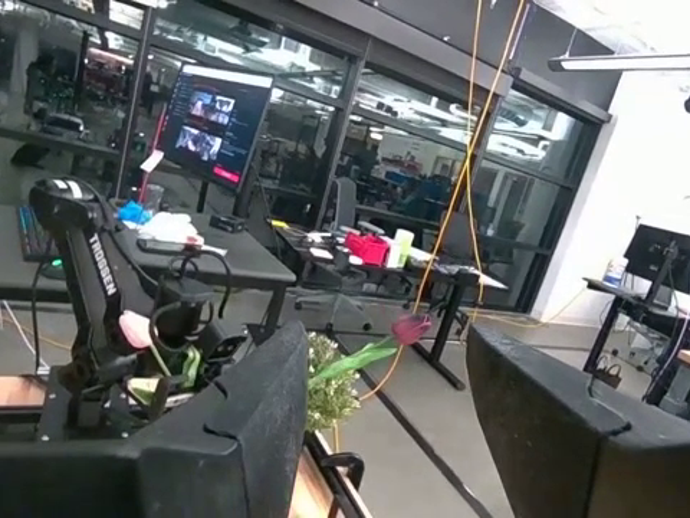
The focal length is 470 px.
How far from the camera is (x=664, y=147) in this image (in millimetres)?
4838

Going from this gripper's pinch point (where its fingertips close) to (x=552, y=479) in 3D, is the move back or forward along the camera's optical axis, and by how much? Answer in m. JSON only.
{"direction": "back", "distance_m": 0.039}

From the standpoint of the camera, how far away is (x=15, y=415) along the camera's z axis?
0.705 metres

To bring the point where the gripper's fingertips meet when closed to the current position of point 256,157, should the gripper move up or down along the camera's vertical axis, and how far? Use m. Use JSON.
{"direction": "up", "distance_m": 0.282}

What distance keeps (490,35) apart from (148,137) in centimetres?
291.4

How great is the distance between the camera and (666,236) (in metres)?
2.861

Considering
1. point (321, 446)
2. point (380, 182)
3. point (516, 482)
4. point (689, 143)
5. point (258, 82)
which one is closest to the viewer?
point (516, 482)

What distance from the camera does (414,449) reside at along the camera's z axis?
2396 mm

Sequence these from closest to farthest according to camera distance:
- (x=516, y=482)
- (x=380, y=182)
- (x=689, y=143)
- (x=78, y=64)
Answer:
(x=516, y=482)
(x=78, y=64)
(x=380, y=182)
(x=689, y=143)

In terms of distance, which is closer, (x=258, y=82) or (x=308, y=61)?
(x=258, y=82)

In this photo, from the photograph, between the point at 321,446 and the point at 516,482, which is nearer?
the point at 516,482

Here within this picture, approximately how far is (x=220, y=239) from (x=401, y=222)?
2840mm

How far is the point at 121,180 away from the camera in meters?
3.240

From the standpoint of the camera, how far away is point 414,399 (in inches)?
114.19

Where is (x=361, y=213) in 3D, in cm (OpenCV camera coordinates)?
(14.3, -38.9, 401.1)

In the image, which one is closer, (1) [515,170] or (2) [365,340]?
(2) [365,340]

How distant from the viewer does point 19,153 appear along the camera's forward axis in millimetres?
3040

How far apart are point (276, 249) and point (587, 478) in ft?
9.370

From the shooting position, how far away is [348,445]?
2294 millimetres

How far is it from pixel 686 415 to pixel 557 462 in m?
3.123

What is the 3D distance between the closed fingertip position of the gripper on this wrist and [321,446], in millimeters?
774

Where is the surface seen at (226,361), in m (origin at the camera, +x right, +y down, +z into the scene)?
(-0.155, 0.134, 0.610)

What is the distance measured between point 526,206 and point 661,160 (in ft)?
4.790

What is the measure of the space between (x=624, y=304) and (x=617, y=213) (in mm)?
2457

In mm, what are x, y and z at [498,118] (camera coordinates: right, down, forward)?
(1505, -1379, 4558)

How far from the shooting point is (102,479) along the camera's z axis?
0.117 ft

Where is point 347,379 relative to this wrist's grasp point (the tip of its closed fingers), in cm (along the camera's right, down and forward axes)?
(-0.8, 18.0, 66.5)
